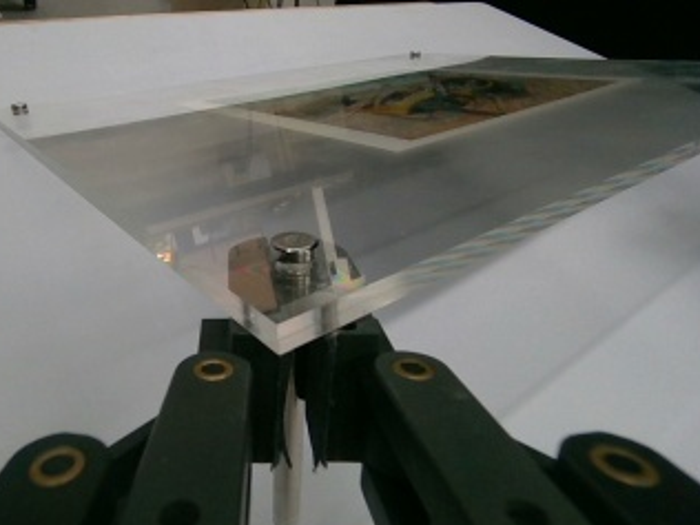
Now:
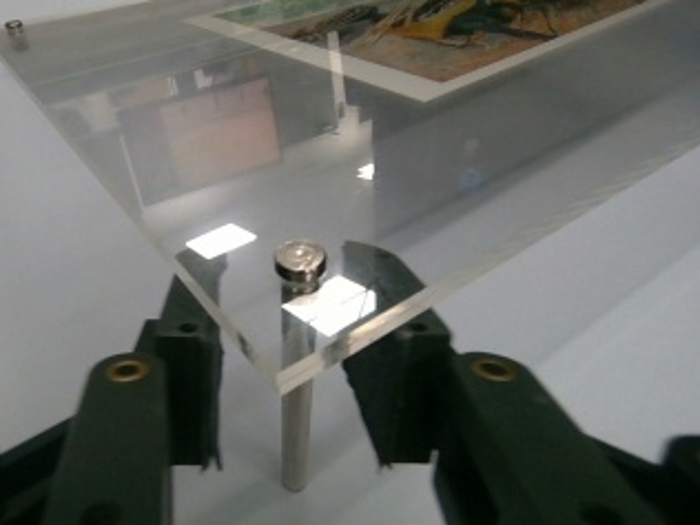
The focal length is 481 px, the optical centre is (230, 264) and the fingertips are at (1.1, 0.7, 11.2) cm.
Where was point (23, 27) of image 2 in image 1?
[27, 109]
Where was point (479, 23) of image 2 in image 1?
[438, 106]
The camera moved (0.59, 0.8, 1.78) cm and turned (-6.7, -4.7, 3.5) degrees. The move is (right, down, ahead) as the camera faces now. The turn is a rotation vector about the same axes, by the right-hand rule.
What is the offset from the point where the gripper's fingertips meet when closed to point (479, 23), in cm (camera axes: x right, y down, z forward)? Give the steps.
Same point in image 1: (438, 106)
Lens distortion: small
Corrected for the turn = (438, 106) rotated by (6.7, 4.7, -3.5) degrees = (486, 18)
Disparity in x = 486 - 479 = 7 px, too small to triangulate
Estimated depth ~ 16.5 cm
Right of the camera = (x - centre x) * depth / focal length = (479 - 230) * 16.5 / 481 = 8.5 cm
Down from the camera = (y - centre y) * depth / focal length = (23 - 264) * 16.5 / 481 = -8.3 cm
Offset = (right, down, depth) - fingertips = (8.5, -8.3, 16.5) - (1.1, 0.7, 11.2) = (7.4, -9.0, 5.3) cm
Between the fingers? no
